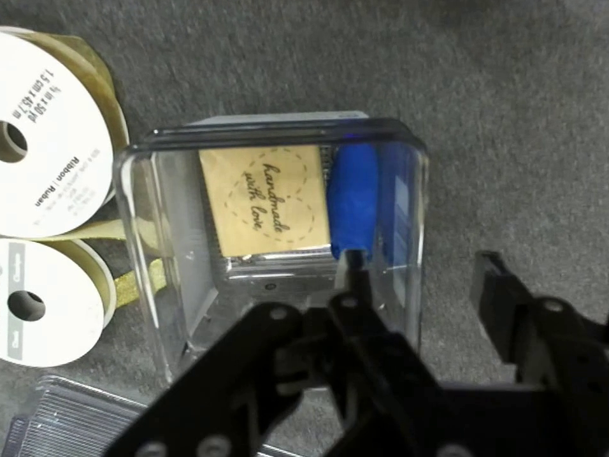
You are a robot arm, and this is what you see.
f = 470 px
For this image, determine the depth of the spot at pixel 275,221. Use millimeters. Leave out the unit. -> 209
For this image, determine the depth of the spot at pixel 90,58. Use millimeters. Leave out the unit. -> 232
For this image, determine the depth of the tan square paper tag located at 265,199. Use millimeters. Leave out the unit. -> 205
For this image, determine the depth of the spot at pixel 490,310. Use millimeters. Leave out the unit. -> 148
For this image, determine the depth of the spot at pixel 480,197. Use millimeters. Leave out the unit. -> 254
